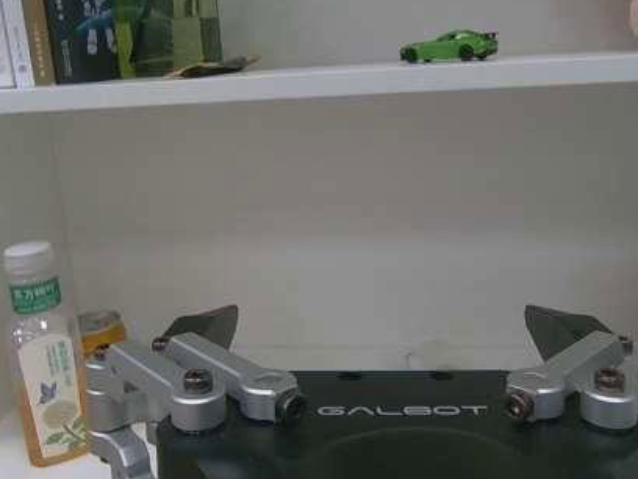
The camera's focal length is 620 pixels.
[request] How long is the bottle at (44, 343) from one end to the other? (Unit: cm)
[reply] Somewhere around 20.8 cm.
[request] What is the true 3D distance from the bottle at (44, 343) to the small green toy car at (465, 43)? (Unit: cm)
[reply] 45.0 cm or so.
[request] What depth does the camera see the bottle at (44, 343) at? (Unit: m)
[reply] Estimated at 0.547 m.
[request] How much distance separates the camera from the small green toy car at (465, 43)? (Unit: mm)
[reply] Close to 492 mm.
